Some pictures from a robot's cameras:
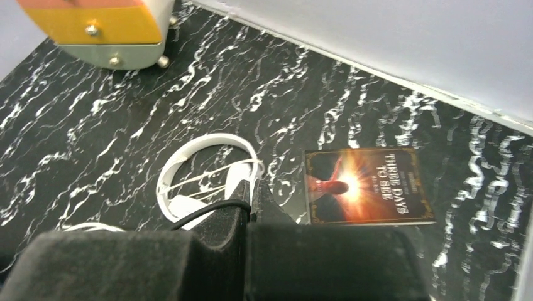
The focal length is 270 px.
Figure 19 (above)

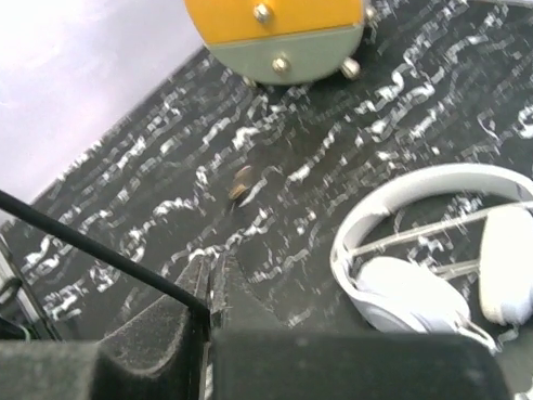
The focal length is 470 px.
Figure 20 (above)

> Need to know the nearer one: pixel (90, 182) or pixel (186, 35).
pixel (90, 182)
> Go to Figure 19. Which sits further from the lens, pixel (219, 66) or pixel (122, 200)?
pixel (219, 66)
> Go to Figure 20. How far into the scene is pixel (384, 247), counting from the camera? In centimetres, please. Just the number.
48.2
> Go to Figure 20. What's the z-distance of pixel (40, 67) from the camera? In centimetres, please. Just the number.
74.1
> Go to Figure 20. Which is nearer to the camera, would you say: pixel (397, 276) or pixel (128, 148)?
pixel (397, 276)
